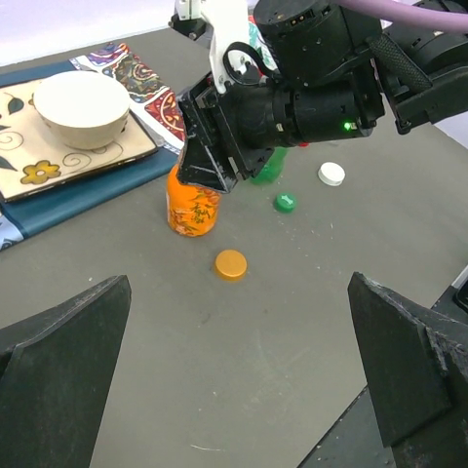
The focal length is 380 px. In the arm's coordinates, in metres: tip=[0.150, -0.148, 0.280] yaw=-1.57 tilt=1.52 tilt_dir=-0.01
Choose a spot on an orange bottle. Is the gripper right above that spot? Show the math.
Orange bottle: pixel (192, 205)
Where the gripper would land: (186, 423)
Offset right in the image ≈ -0.017 m
Offset up in the image ≈ 0.214 m
Image right, in the arm's axes = (cos(yaw), sin(yaw)) = (cos(-1.57), sin(-1.57)) = (0.001, -1.000)
Image up, in the arm's axes = (-sin(yaw), cos(yaw)) = (1.000, 0.001)
Move = offset right × image right + offset up × image up = -0.017 × (0.001, -1.000) + 0.214 × (1.000, 0.001) = (0.214, 0.017) m
Target = tip + move = (0.150, -0.148) + (0.214, 0.017) = (0.364, -0.131) m
Distance to move = √(0.214² + 0.017²) = 0.215 m
Lined up (within 0.02 m)? 0.215 ≥ 0.02, so no
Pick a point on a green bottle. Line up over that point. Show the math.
Green bottle: pixel (270, 175)
Where the gripper would land: (186, 423)
Offset right in the image ≈ 0.092 m
Offset up in the image ≈ 0.327 m
Image right, in the arm's axes = (cos(yaw), sin(yaw)) = (cos(-1.57), sin(-1.57)) = (0.001, -1.000)
Image up, in the arm's axes = (-sin(yaw), cos(yaw)) = (1.000, 0.001)
Move = offset right × image right + offset up × image up = 0.092 × (0.001, -1.000) + 0.327 × (1.000, 0.001) = (0.327, -0.092) m
Target = tip + move = (0.150, -0.148) + (0.327, -0.092) = (0.477, -0.240) m
Distance to move = √(0.327² + (-0.092)²) = 0.340 m
Already lined up (within 0.02 m)? 0.340 ≥ 0.02, so no
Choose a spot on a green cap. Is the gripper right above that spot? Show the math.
Green cap: pixel (285, 204)
Where the gripper would land: (186, 423)
Offset right in the image ≈ 0.113 m
Offset up in the image ≈ 0.283 m
Image right, in the arm's axes = (cos(yaw), sin(yaw)) = (cos(-1.57), sin(-1.57)) = (0.001, -1.000)
Image up, in the arm's axes = (-sin(yaw), cos(yaw)) = (1.000, 0.001)
Move = offset right × image right + offset up × image up = 0.113 × (0.001, -1.000) + 0.283 × (1.000, 0.001) = (0.283, -0.113) m
Target = tip + move = (0.150, -0.148) + (0.283, -0.113) = (0.433, -0.261) m
Distance to move = √(0.283² + (-0.113)²) = 0.305 m
Lined up (within 0.02 m)? 0.305 ≥ 0.02, so no
